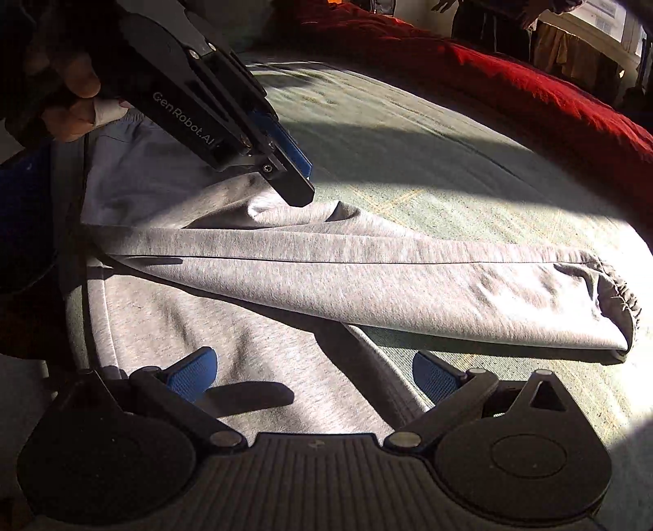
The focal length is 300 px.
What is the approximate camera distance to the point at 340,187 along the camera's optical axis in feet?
1.03

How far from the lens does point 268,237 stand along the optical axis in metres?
0.25

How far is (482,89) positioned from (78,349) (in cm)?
81.4

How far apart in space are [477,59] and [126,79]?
778 millimetres

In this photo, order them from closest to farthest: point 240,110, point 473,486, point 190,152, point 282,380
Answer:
point 473,486, point 240,110, point 282,380, point 190,152

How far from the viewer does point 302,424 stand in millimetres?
168

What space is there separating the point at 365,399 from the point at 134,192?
33.0 centimetres

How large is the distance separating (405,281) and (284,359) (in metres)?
0.11

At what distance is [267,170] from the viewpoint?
14.8 centimetres

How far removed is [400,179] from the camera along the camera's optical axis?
329 mm

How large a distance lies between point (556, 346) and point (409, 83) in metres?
0.68

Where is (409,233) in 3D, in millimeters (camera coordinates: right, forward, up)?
(86, 271, 44)

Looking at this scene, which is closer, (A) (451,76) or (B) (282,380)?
(B) (282,380)

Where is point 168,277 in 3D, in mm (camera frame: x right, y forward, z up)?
(-122, 232, 4)

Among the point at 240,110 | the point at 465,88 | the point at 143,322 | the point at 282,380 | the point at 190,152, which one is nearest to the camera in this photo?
the point at 240,110

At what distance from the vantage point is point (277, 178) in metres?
0.15

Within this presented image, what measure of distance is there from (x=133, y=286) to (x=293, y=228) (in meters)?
0.15

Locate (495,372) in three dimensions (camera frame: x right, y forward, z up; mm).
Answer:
(132, 188, -67)

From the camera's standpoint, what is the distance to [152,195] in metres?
0.30

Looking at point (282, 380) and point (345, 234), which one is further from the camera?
point (345, 234)

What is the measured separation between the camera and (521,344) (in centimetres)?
19.4

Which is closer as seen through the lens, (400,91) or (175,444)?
(175,444)

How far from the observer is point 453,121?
46.6cm
